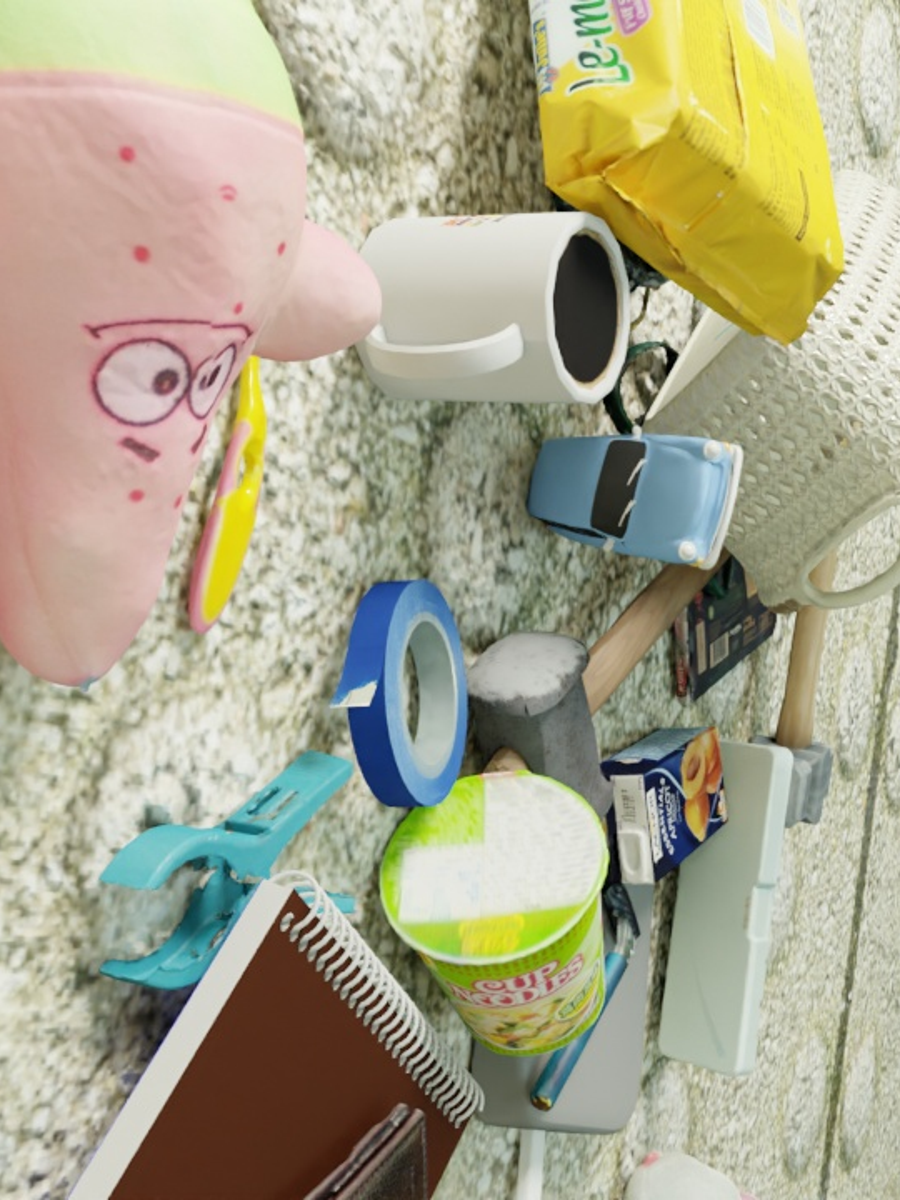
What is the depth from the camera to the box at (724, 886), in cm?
95.6
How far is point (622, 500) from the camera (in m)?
0.69
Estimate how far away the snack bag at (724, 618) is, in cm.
99.2
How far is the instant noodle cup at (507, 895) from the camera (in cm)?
68.5
